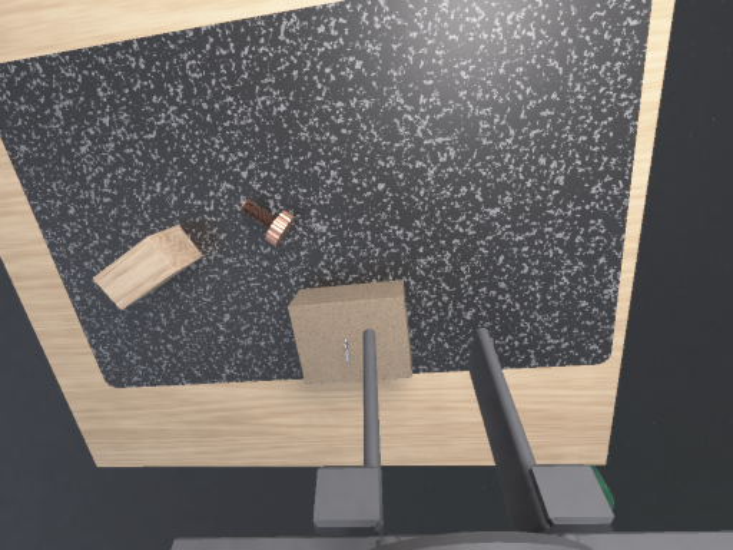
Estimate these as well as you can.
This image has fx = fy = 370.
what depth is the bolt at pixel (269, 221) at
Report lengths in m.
about 0.388 m
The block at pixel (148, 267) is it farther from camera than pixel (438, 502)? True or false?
false
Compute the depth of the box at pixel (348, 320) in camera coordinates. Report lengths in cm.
about 39.0 cm
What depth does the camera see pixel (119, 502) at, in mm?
about 1549 mm
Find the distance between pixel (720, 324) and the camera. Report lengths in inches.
about 41.2 in
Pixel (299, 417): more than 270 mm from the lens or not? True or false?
true
